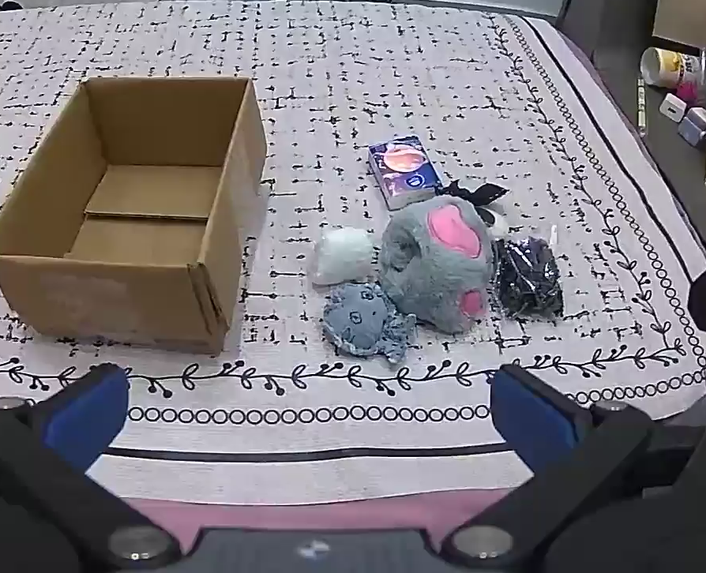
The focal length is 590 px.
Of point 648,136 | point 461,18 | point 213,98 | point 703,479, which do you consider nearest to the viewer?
point 703,479

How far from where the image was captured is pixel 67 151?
43.5 centimetres

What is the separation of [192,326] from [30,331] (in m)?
0.154

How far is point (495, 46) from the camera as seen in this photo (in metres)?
0.758

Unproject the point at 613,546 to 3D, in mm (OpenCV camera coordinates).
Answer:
(31, 31, 59)

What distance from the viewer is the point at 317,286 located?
462 mm

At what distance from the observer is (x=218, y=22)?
2.427 feet

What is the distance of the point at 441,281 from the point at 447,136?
0.855 feet

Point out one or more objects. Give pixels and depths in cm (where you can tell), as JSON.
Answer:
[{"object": "clear bag", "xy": [528, 276]}, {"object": "patterned bedspread", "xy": [398, 83], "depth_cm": 67.8}, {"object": "small blue box", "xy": [406, 170], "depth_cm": 54.7}, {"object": "small white fluffy ball", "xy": [344, 254], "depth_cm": 44.4}, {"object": "blue knitted octopus", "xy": [362, 320], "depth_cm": 43.0}]

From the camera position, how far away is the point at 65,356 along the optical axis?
15.87 inches

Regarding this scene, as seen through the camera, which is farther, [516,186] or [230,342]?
[516,186]

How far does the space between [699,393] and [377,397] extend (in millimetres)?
272

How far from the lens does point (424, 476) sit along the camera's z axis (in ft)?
1.251

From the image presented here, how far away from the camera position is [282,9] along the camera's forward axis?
77.4 centimetres

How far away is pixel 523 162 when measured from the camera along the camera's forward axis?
1.986 feet

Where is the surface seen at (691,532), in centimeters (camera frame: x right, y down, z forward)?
(4.2, 3.1, 5.9)

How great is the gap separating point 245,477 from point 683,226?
0.491 meters

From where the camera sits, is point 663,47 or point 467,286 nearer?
point 467,286
